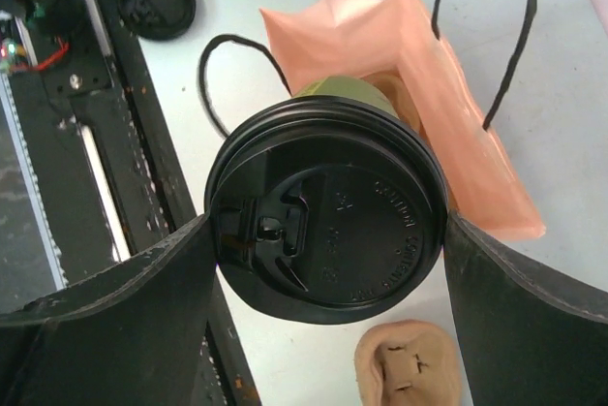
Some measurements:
the black lid seen at [324, 195] grip opening = 3.1 in.
the orange bag seen at [358, 37]-the black lid seen at [324, 195] closer to camera = The black lid.
